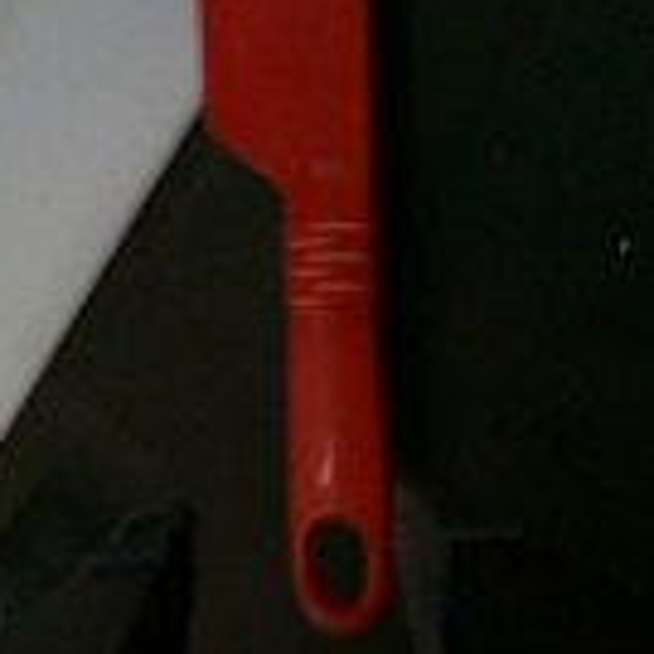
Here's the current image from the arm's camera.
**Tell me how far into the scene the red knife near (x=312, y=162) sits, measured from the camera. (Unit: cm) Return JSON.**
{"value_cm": 16.2}

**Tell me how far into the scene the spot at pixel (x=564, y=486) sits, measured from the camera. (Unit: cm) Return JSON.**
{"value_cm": 16.7}

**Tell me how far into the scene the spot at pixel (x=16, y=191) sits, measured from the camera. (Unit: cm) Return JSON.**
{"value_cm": 20.9}

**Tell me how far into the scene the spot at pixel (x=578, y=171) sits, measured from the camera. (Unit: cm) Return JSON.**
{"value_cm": 15.5}

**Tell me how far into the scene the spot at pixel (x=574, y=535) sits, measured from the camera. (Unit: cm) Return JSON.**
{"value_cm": 16.8}

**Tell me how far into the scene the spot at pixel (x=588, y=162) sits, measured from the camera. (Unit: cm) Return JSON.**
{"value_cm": 15.4}

